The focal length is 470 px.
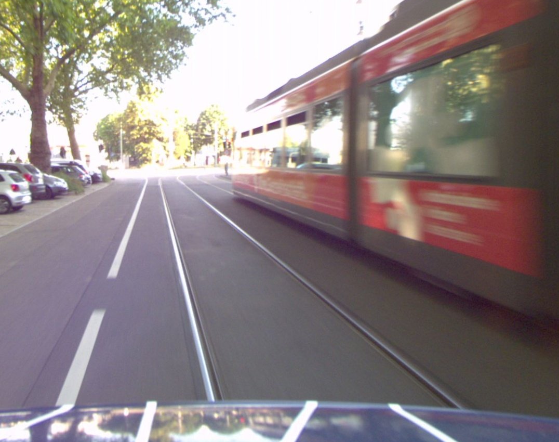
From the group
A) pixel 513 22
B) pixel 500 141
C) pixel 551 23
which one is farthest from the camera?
pixel 500 141

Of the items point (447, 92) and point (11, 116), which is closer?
point (447, 92)

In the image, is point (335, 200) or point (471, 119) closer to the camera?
point (471, 119)

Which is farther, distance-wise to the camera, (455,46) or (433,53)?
(433,53)

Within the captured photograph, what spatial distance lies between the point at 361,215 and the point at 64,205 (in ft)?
46.5

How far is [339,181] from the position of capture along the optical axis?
7.67 meters

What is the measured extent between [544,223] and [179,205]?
513 inches

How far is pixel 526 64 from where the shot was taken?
401 cm

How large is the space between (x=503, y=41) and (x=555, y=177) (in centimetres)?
117

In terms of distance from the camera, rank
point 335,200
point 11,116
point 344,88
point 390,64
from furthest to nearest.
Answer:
point 11,116 → point 335,200 → point 344,88 → point 390,64

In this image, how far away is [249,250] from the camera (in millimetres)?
8419

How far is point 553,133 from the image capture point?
3.90 metres

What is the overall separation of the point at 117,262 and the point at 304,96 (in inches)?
183

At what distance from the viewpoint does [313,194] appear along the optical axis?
8915 mm

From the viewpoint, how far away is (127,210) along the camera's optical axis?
15109 millimetres

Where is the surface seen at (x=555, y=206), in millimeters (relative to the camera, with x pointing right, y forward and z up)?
(1805, 3935, 140)

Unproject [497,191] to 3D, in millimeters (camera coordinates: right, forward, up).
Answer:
(1657, 4441, 270)

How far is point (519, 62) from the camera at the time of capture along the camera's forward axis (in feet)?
13.5

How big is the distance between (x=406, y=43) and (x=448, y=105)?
43.9 inches

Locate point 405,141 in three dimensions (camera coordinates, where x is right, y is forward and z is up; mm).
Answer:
(1297, 5788, 912)

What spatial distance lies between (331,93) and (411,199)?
278 cm

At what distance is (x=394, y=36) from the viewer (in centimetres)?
631

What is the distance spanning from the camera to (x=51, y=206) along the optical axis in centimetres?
1709
